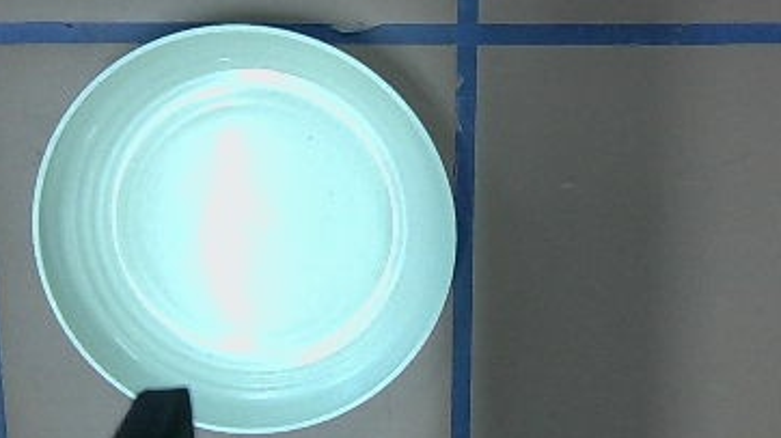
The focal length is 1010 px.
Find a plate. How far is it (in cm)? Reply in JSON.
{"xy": [244, 199], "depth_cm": 48.4}
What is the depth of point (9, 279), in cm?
50.0
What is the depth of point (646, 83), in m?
0.48
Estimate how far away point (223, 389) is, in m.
0.50
